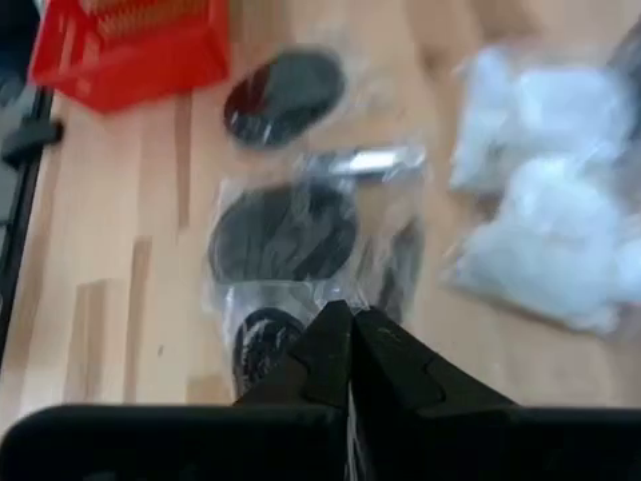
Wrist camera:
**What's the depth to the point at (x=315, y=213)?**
Looks like 10.8 in.

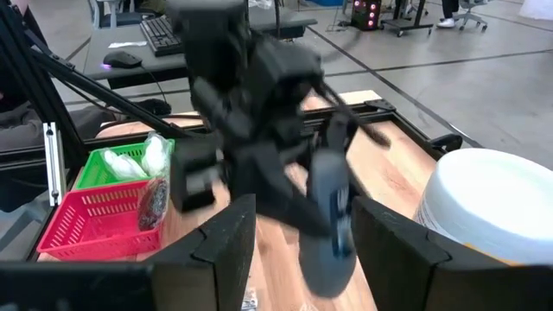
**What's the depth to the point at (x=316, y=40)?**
Looks like 174.9 in.

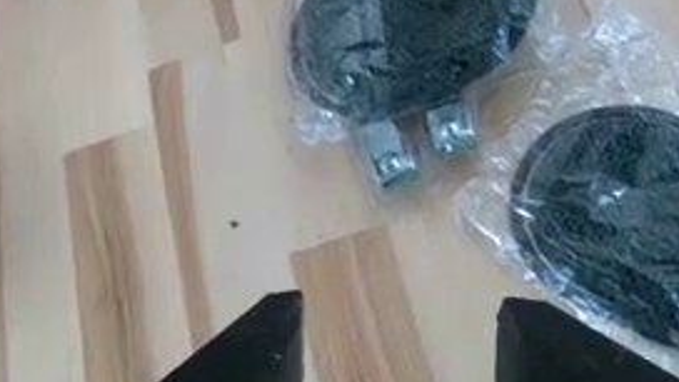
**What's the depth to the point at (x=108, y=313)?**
Looks like 12.3 in.

